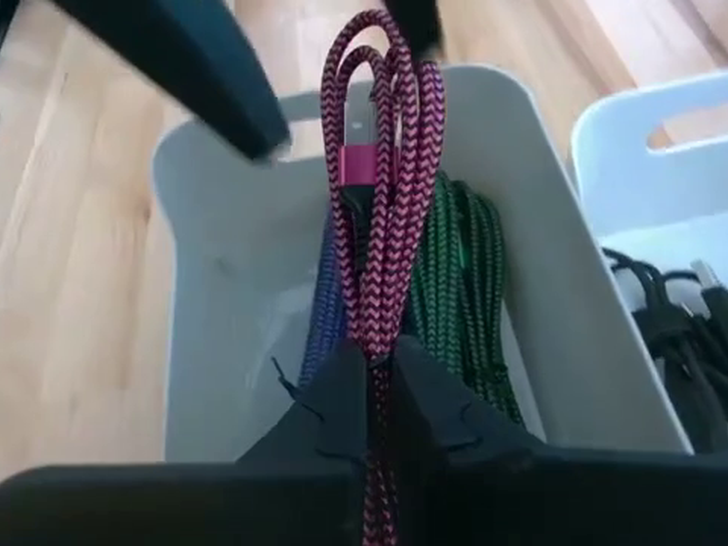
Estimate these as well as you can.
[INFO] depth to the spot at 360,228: 10.8 cm.
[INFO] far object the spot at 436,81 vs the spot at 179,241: The spot at 179,241.
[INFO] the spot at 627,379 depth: 13.2 cm.
